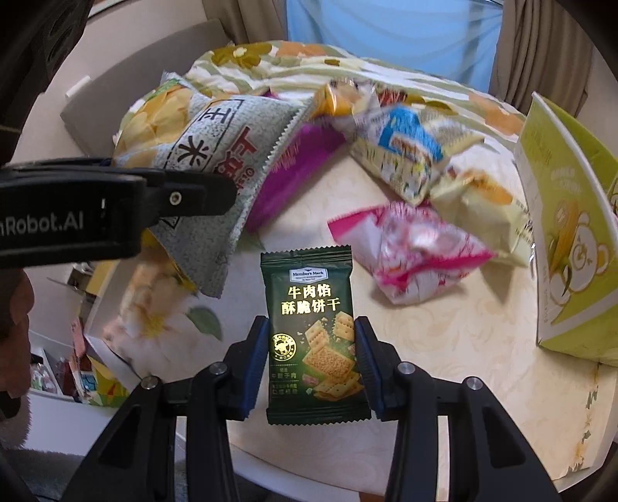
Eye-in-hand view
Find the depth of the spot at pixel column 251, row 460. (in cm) about 12.5 cm
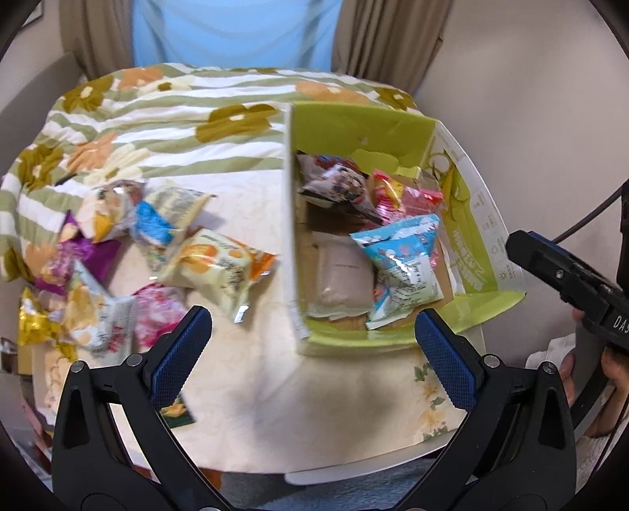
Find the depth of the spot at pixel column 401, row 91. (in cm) about 111.0 cm
